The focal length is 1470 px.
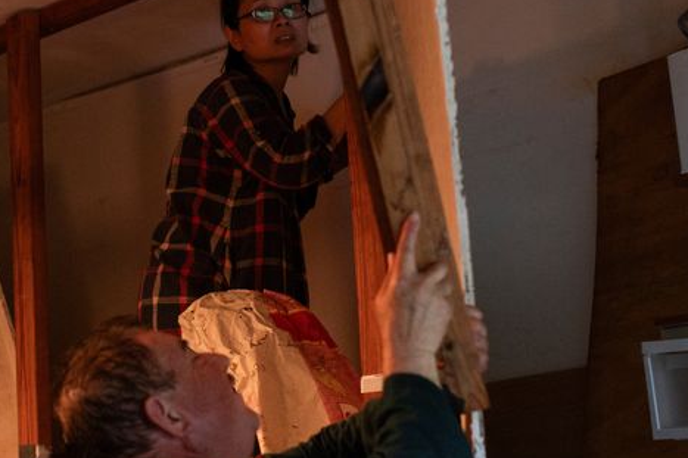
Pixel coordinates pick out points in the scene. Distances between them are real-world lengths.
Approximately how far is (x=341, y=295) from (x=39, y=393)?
1.01 m

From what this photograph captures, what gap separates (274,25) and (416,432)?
255 centimetres

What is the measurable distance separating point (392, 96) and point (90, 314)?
3987mm

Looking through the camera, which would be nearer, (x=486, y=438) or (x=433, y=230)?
(x=433, y=230)

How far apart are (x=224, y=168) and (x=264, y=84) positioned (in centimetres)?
27

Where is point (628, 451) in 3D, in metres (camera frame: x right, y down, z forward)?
(0.73, 0.57, 3.74)

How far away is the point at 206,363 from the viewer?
2.35 m

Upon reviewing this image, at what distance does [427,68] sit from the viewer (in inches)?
100

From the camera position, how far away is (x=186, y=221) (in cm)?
428

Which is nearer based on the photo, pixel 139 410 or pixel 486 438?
pixel 139 410

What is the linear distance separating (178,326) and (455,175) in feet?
5.69

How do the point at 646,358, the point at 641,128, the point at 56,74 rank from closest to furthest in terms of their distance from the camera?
the point at 646,358, the point at 641,128, the point at 56,74

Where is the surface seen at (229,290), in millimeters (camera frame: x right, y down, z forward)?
(-300, 162, 3859)

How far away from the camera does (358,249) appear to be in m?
3.54

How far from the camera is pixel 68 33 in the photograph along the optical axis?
4958 millimetres

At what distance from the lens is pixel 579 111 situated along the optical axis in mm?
4110

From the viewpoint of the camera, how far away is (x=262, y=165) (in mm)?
4061

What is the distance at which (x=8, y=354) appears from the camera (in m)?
4.74

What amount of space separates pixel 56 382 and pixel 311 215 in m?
2.54

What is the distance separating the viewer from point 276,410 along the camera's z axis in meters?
3.35

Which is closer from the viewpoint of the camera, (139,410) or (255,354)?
(139,410)

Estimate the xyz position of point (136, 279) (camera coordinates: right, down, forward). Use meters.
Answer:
(-0.79, 0.19, 5.60)

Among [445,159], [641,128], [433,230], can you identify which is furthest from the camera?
[641,128]
